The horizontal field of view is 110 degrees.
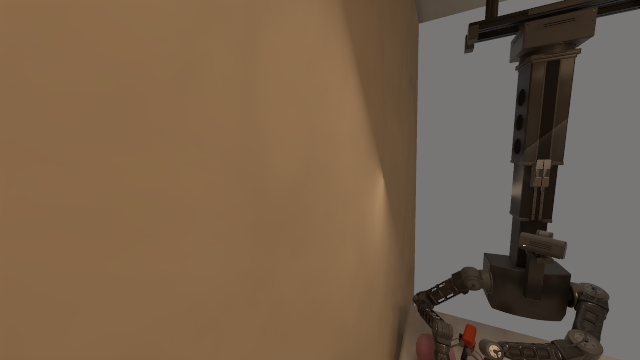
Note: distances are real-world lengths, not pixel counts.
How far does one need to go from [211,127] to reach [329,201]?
29.2cm

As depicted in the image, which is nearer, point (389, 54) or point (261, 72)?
point (261, 72)

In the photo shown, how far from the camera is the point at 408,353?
1.227 metres

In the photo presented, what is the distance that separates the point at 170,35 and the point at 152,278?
19.5cm

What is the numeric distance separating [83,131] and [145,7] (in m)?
0.103

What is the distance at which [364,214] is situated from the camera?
695 mm

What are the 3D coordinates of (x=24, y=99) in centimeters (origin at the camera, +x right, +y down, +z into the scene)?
(-15.7, -4.3, 12.0)

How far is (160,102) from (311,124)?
0.242 metres

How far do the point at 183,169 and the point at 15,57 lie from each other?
0.340 ft

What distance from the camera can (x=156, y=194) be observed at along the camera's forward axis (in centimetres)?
17.8

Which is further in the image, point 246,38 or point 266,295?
point 266,295

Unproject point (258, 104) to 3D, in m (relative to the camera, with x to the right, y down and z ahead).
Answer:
(-0.075, -0.092, 0.275)

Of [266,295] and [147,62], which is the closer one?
[147,62]

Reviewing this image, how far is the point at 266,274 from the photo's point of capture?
29.7cm

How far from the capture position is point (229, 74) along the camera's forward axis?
0.236m

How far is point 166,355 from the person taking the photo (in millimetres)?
188

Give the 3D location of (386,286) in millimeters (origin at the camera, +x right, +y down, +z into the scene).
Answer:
(309, 495, 1051)

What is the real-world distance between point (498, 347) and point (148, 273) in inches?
52.22

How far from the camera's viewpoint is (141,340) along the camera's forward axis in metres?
0.172

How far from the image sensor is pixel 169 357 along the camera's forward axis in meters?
0.190

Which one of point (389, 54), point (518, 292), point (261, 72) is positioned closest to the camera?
point (261, 72)

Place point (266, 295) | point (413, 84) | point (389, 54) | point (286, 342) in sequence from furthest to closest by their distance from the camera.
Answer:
point (413, 84) > point (389, 54) > point (286, 342) > point (266, 295)

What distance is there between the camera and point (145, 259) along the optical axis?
172mm
